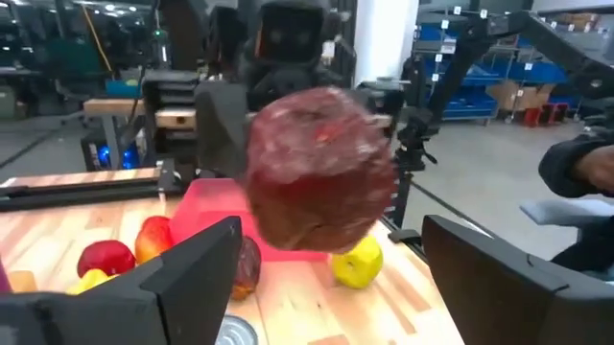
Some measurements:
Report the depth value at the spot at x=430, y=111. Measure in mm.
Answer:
about 836 mm
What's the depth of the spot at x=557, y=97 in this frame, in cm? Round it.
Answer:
about 471 cm
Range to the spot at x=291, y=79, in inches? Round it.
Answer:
about 9 in
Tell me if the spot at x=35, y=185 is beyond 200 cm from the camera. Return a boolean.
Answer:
false
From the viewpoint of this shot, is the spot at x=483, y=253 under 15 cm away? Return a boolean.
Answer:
true
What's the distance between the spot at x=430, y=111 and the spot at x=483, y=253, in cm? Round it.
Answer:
about 83 cm
